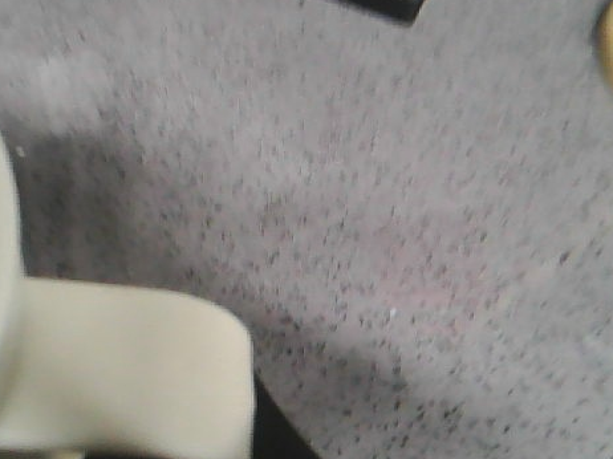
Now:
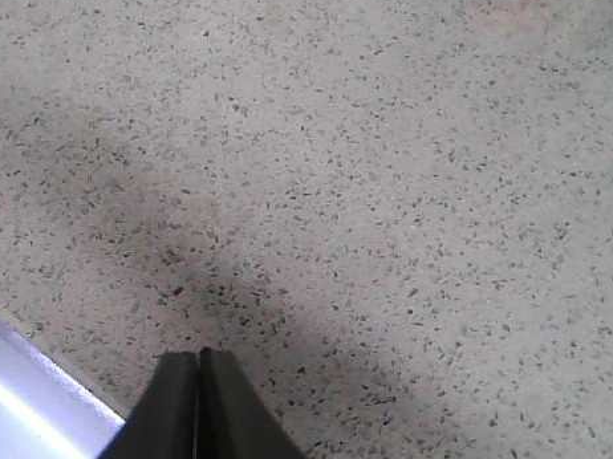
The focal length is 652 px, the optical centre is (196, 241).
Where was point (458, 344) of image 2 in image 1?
out of view
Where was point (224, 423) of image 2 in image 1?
on the gripper
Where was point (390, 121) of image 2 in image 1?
out of view
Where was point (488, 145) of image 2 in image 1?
out of view
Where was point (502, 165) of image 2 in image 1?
out of view
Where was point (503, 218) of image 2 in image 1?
out of view
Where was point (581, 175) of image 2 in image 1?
out of view
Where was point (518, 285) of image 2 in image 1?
out of view
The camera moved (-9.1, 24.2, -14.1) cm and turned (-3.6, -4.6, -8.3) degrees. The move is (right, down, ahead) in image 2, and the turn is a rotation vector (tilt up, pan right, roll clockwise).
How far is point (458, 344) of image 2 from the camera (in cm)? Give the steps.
In image 1: out of view, so can't triangulate
Depth by eye ≈ 22.7 cm
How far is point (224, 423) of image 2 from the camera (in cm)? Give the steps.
In image 1: it moves with the camera, so can't triangulate
Depth by eye ≈ 8.7 cm
